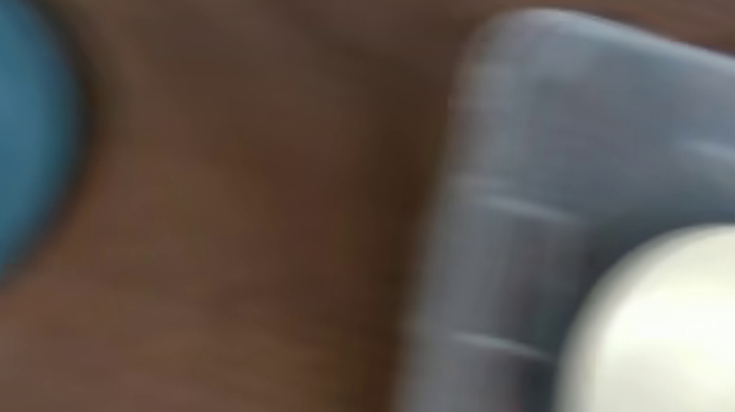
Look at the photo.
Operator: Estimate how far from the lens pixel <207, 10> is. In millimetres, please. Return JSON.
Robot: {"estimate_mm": 401}
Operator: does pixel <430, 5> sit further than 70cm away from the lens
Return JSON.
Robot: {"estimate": false}
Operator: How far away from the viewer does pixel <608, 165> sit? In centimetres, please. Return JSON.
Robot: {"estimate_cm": 33.5}
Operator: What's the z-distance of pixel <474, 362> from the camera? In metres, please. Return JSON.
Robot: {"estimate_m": 0.360}
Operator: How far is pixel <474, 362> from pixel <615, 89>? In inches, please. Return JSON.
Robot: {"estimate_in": 5.6}
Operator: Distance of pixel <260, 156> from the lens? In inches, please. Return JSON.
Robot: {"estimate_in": 14.9}
